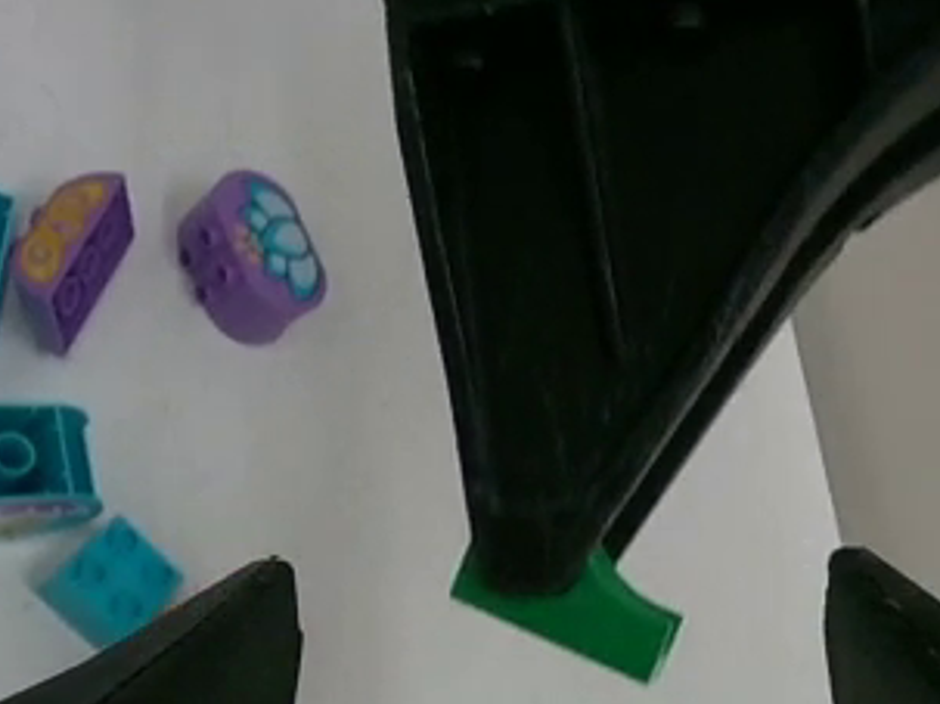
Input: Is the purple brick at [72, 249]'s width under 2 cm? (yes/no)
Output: no
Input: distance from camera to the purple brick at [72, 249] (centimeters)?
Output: Somewhere near 41.0 cm.
